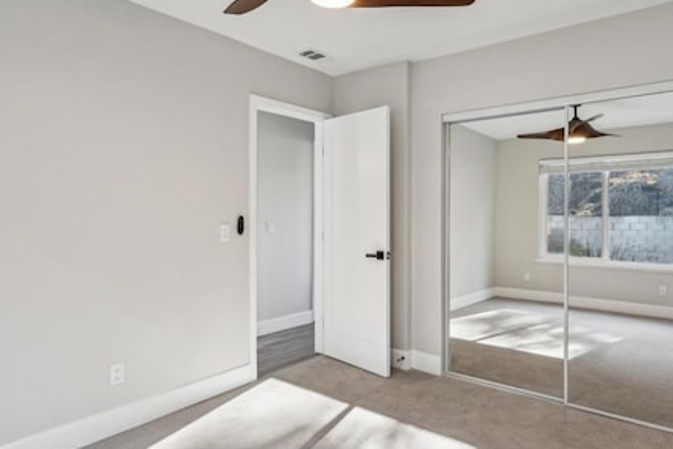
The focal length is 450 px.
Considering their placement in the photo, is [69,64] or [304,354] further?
[304,354]

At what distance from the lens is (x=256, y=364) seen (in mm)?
3660

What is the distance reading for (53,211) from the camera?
257 centimetres

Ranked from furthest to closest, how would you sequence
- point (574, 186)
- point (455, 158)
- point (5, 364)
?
point (455, 158) → point (574, 186) → point (5, 364)

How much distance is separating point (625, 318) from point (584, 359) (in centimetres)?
40

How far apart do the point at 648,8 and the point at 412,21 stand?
57.3 inches

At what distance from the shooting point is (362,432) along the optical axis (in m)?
2.72

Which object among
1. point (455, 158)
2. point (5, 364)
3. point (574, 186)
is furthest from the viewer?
point (455, 158)

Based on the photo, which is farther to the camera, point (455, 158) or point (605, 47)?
point (455, 158)

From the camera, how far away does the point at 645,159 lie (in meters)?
2.86

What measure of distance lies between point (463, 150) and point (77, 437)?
10.6 ft

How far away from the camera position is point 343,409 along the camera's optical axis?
10.0ft

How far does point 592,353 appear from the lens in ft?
10.4

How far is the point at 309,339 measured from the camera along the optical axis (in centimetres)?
479

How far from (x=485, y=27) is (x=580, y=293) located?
198 cm

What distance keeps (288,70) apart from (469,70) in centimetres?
149

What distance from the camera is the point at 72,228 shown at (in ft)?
8.68

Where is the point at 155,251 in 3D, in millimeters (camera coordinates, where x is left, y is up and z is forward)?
(1150, -172, 3016)

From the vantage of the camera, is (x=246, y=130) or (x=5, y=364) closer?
(x=5, y=364)

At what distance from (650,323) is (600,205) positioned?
2.95 feet

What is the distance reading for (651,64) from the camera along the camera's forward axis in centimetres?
262

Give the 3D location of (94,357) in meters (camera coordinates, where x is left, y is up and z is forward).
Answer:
(1.38, -0.77, 2.75)

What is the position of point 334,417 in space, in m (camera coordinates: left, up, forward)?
(0.00, -1.23, 2.94)
